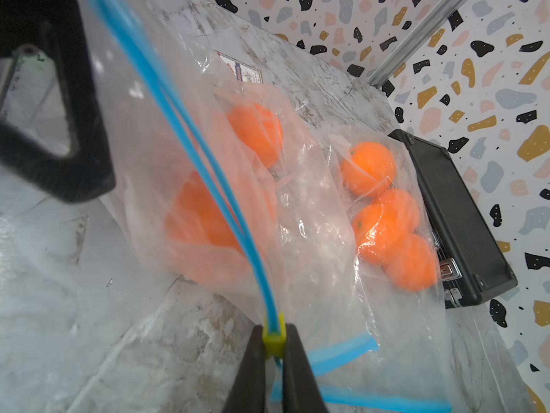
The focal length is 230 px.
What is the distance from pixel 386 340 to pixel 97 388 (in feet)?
0.95

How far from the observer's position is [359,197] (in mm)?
315

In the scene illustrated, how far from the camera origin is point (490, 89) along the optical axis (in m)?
0.50

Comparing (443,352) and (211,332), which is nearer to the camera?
(211,332)

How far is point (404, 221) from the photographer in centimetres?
28.3

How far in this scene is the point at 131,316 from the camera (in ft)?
0.56

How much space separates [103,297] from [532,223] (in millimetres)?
680

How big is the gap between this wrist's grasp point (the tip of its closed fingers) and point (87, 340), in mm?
140

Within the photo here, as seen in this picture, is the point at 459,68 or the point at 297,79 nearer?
the point at 297,79

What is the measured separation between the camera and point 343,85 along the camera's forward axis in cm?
54.0

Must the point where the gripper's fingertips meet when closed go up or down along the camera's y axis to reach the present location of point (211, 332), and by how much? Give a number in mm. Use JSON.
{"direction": "down", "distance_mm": 47}

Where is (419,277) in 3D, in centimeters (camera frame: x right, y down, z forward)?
(18.0, 8.2, 28.8)

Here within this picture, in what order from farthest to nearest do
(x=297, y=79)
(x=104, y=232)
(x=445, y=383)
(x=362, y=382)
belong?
(x=297, y=79), (x=445, y=383), (x=362, y=382), (x=104, y=232)

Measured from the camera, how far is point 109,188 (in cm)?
7.7

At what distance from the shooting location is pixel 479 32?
1.695 feet

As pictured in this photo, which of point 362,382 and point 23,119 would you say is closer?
point 23,119

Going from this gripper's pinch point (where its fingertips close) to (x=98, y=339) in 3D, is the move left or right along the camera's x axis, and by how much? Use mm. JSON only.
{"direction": "left", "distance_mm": 119}

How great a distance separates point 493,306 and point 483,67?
0.48 m

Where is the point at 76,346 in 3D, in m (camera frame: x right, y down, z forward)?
(-0.128, 0.084, 0.149)

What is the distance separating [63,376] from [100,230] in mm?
89

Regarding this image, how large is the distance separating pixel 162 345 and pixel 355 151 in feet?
1.00

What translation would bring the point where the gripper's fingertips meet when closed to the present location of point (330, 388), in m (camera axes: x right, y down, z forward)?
(0.053, 0.112, 0.128)

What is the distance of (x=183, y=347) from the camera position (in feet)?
0.58

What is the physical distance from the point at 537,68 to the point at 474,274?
41.2cm

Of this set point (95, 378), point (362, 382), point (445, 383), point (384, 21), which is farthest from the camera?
point (384, 21)

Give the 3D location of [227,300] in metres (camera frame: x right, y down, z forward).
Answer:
(-0.043, 0.078, 0.208)

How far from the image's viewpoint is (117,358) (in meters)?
0.16
